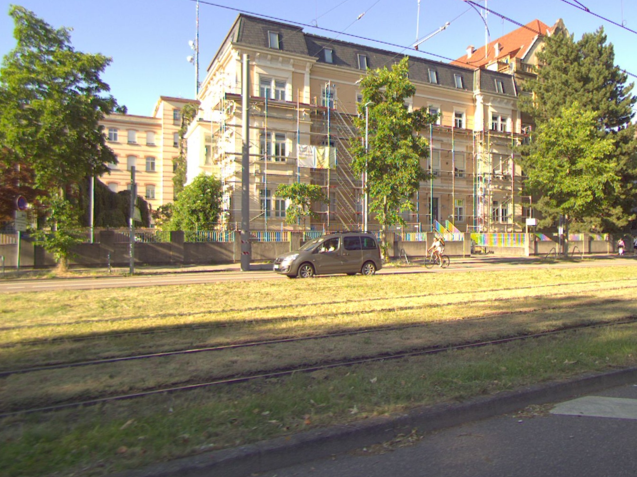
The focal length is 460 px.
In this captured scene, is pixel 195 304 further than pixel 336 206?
No

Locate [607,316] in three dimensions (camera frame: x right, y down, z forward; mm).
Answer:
(5245, 1369, 8101)

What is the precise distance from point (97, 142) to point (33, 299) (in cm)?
1135

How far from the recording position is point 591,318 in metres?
7.87

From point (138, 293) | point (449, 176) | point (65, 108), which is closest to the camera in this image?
point (138, 293)

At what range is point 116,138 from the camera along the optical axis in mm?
71224

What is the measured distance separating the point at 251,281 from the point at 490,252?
28.6 meters

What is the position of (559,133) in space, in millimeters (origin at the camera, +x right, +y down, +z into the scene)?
(16826, -7033, 31099)

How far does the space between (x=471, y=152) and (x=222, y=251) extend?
95.0 ft

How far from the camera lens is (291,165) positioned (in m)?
37.2

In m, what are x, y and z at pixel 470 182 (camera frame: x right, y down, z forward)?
(15.44, -5.41, 45.84)

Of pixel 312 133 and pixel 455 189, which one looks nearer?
pixel 312 133

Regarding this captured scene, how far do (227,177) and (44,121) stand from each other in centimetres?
1962

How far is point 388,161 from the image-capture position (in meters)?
26.7

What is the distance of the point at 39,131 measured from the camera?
1804 centimetres

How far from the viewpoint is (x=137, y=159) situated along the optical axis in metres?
72.4

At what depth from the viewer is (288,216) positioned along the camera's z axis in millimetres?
31439

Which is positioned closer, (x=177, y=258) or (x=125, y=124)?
(x=177, y=258)

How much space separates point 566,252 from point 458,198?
1107 centimetres

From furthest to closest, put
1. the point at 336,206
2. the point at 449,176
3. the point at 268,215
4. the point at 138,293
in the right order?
the point at 449,176 > the point at 336,206 > the point at 268,215 > the point at 138,293

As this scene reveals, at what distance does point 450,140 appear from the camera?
146ft

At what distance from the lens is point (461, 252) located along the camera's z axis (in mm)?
34090

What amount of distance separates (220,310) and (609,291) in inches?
376
